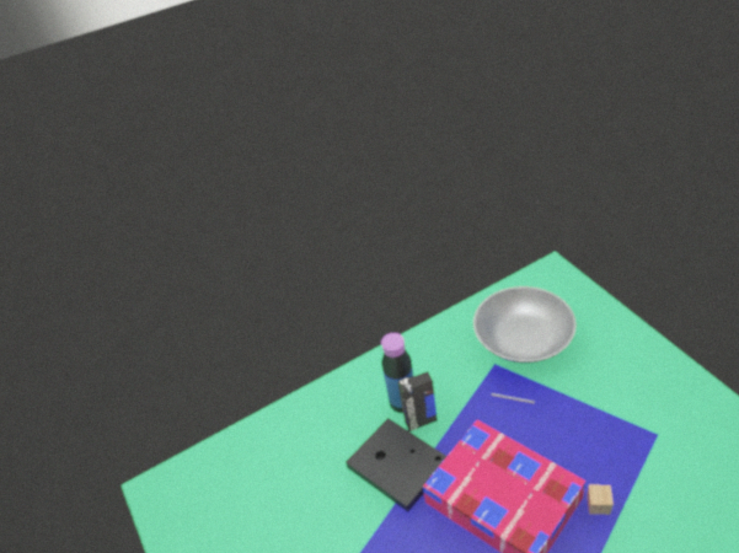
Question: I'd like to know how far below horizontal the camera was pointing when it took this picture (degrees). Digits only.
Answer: 43

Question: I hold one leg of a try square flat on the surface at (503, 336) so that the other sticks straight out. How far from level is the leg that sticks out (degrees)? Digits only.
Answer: 89

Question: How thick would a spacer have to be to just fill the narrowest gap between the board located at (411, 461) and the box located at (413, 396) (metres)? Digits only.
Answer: 0.007

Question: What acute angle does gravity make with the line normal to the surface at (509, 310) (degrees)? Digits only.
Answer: 35

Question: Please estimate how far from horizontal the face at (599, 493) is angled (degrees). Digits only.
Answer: 0

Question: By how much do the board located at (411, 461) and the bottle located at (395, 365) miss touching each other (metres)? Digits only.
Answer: 0.022

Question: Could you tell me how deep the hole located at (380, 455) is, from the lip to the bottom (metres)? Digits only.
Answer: 0.016

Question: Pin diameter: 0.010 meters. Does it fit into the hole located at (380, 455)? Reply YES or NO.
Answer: YES

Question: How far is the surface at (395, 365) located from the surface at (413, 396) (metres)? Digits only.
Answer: 0.048

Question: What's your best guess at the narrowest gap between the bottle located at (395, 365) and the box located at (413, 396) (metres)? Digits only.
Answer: 0.014

